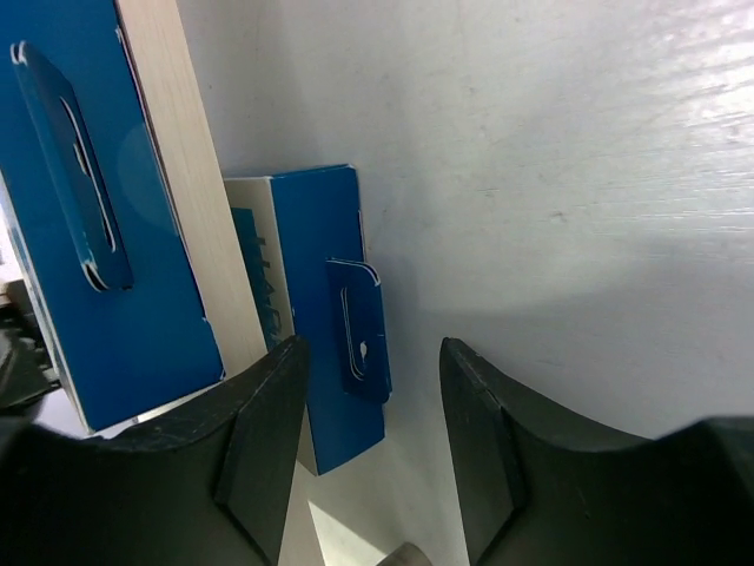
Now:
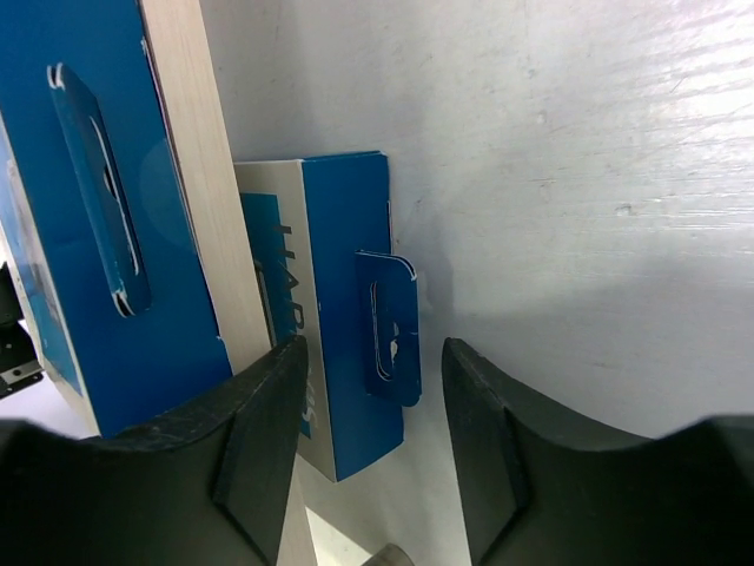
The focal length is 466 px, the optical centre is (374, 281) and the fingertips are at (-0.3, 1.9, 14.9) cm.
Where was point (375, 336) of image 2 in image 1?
[348, 339]
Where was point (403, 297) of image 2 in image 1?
[370, 302]
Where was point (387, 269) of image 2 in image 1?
[354, 276]
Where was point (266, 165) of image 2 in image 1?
[242, 182]
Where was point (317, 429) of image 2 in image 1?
[303, 427]
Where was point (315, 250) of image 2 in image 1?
[286, 258]
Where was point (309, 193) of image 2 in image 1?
[278, 207]
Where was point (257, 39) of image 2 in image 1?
[240, 59]
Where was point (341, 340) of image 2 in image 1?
[316, 343]
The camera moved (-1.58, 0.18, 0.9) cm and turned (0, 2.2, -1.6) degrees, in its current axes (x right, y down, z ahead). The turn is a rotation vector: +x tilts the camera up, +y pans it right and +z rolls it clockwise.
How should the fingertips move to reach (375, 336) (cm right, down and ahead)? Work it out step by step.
Match in image 1: (348, 339)
Lens distortion: small
Corrected for the turn = (348, 339) rotated by (0, -2.2, 1.6) degrees = (328, 338)
Parallax in x = 328 − 375 = -47 px
Pixels from centre = 328 − 374 = -46 px
Depth = (focal length × move right − pixels from centre × move ahead) / parallax = (466 × (-1.58) − (-46) × 0.9) / (-47) = (-736.28 − (-41.4)) / (-47) = -694.88 / (-47) = 14.8 cm
Right of the camera = (x − centre x) × depth / focal length = (375 − 374) × 14.8 / 466 = 0.0 cm
Down from the camera = (y − centre y) × depth / focal length = (336 − 281) × 14.8 / 466 = 1.7 cm
From the fingertips = (right, down, depth) − fingertips = (0.0, 1.7, 14.8) − (-0.3, 1.9, 14.9) = (0.3, -0.2, -0.1) cm
Between the fingers? yes
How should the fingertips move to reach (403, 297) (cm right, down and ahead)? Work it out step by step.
Match in image 1: (370, 302)
Lens distortion: small
Corrected for the turn = (370, 302) rotated by (0, -2.2, 1.6) degrees = (352, 302)
Parallax in x = 352 − 403 = -51 px
Pixels from centre = 352 − 374 = -22 px
Depth = (focal length × move right − pixels from centre × move ahead) / parallax = (466 × (-1.58) − (-22) × 0.9) / (-51) = (-736.28 − (-19.8)) / (-51) = -716.48 / (-51) = 14.0 cm
Right of the camera = (x − centre x) × depth / focal length = (403 − 374) × 14.0 / 466 = 0.9 cm
Down from the camera = (y − centre y) × depth / focal length = (297 − 281) × 14.0 / 466 = 0.5 cm
From the fingertips = (right, down, depth) − fingertips = (0.9, 0.5, 14.0) − (-0.3, 1.9, 14.9) = (1.2, -1.4, -0.9) cm
Between the fingers? maybe
